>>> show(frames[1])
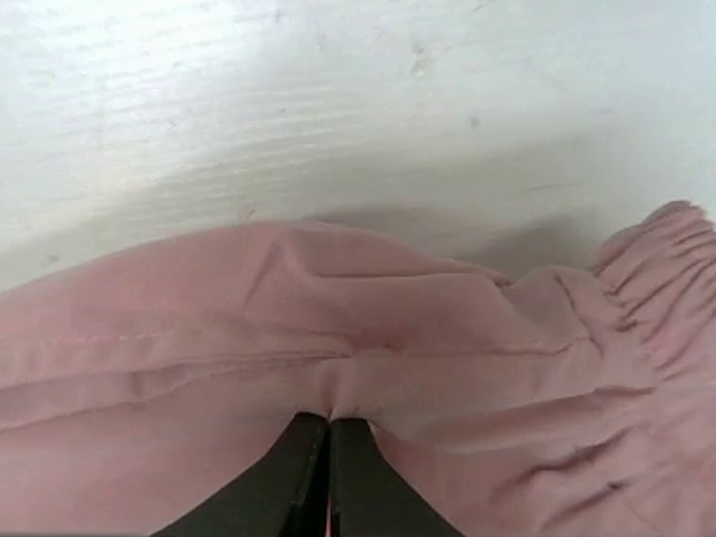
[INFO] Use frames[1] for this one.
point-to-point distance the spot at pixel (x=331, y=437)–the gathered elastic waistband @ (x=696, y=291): 4 inches
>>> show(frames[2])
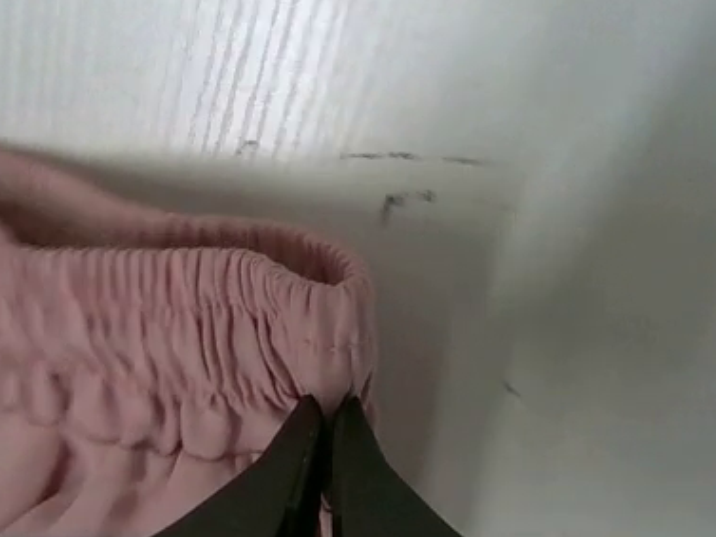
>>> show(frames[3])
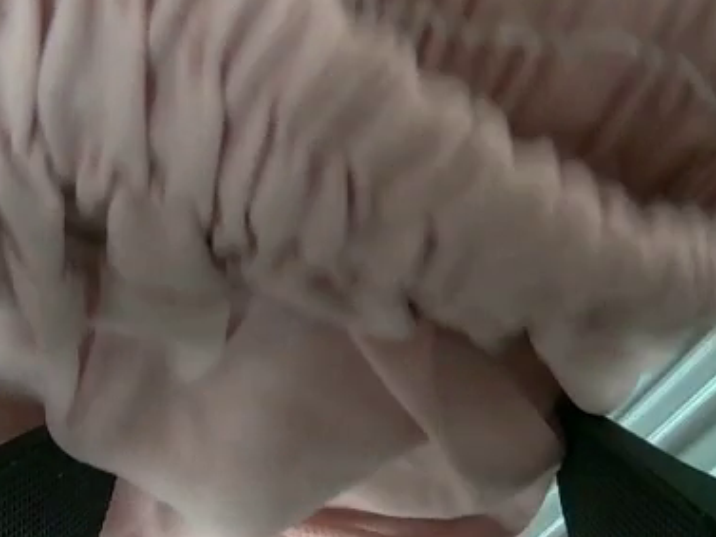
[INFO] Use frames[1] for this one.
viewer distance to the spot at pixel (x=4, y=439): 8 inches
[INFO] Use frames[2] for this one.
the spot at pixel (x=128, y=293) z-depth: 7 inches
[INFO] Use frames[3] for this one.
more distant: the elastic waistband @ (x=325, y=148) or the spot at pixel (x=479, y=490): the spot at pixel (x=479, y=490)
